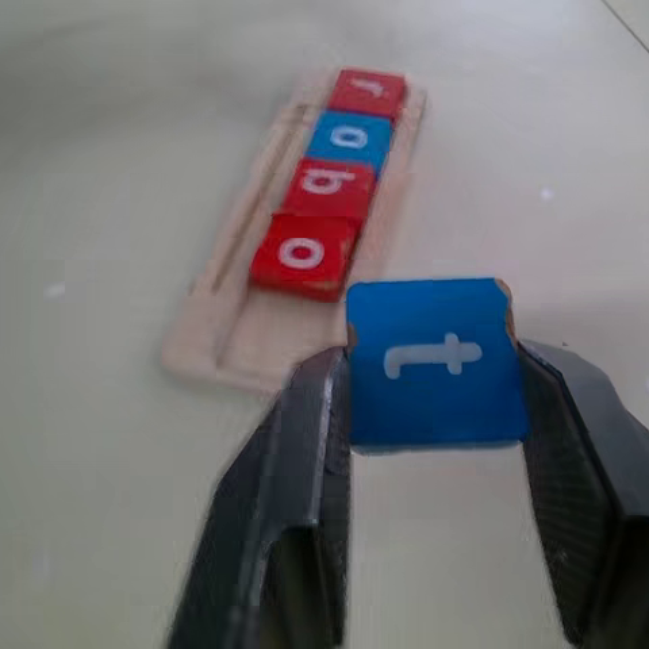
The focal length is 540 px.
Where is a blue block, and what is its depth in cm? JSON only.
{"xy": [345, 135], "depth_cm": 22.8}
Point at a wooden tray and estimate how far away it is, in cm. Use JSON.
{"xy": [237, 334], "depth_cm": 18.1}
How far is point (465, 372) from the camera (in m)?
0.097
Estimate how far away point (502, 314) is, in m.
0.102
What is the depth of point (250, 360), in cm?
17.6
